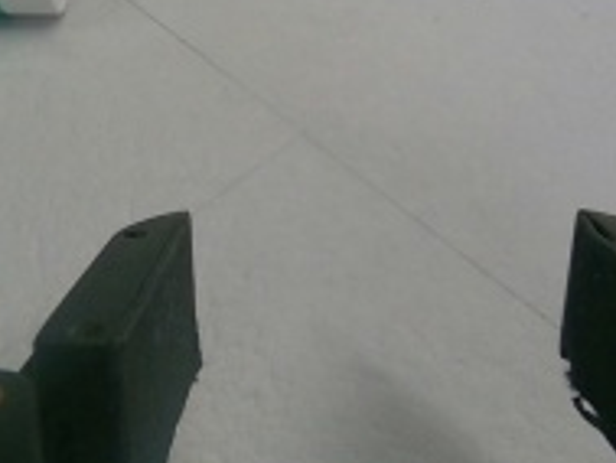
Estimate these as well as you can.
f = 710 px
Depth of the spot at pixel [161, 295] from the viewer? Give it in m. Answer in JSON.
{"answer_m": 0.083}
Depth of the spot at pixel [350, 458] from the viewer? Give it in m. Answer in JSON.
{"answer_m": 0.133}
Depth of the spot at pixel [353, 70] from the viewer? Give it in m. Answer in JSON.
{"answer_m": 0.192}
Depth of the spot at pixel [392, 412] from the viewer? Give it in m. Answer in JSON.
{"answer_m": 0.138}
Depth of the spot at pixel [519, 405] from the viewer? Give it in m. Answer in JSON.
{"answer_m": 0.140}
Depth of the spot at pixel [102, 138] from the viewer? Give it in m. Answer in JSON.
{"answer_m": 0.174}
